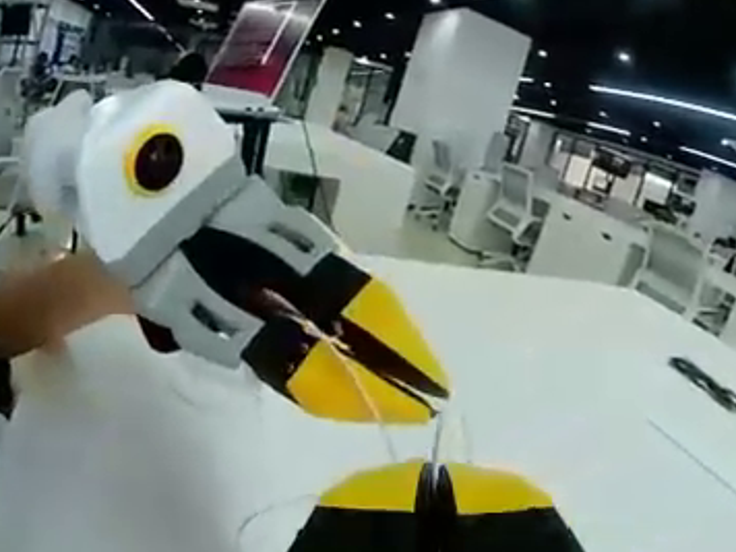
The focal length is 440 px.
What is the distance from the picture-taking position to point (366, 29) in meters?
5.07

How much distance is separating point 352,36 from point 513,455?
5839 mm

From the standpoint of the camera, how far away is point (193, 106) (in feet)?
0.50

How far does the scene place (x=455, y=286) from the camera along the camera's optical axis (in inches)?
26.27

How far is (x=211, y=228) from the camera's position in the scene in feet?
0.61

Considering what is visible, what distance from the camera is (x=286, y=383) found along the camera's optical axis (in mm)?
150

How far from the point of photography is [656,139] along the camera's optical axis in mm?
4456

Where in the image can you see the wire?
[437, 449]

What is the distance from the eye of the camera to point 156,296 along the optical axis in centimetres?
16.9

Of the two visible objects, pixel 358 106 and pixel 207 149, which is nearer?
pixel 207 149

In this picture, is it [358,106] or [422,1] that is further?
[358,106]

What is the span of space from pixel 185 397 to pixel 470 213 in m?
3.64

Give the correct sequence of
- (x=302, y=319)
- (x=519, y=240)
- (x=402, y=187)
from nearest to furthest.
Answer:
(x=302, y=319) < (x=402, y=187) < (x=519, y=240)

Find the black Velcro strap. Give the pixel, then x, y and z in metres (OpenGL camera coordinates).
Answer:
(710, 385), at (0.508, -0.170, -0.494)

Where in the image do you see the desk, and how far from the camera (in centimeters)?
(600, 406), 40.6 centimeters

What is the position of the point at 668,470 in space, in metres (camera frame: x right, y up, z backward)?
(0.275, -0.187, -0.309)

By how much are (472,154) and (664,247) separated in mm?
2672

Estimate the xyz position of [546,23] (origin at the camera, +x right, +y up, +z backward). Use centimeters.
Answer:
(195.0, 293.5, -411.3)

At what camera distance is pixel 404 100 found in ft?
16.24

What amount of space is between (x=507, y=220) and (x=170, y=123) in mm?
3426
